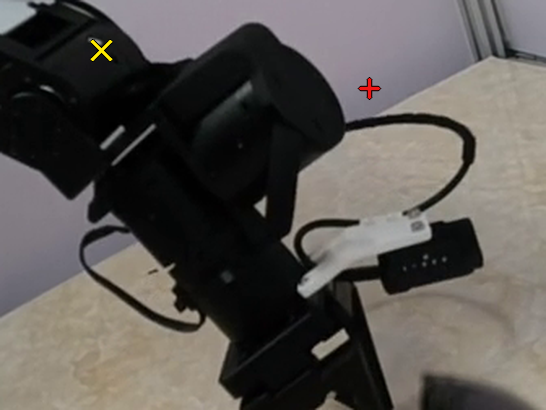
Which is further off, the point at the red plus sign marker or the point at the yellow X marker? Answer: the point at the red plus sign marker
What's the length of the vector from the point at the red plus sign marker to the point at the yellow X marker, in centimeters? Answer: about 61.8 cm
